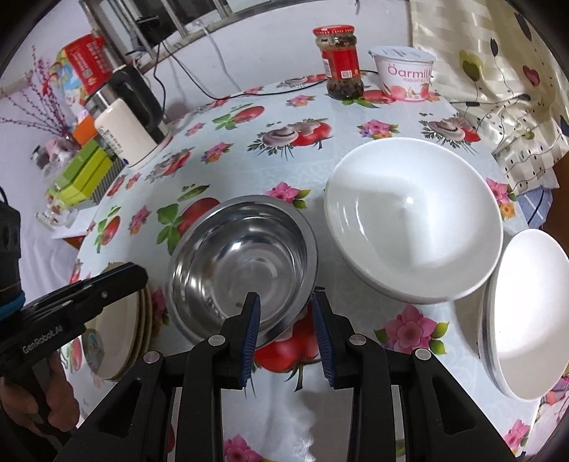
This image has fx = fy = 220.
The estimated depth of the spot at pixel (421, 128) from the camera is 226 mm.
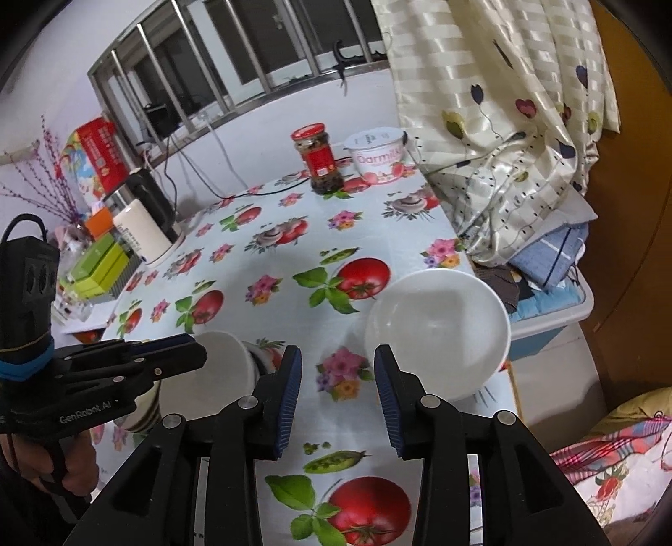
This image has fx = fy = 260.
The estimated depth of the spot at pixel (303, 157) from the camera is 432 mm.
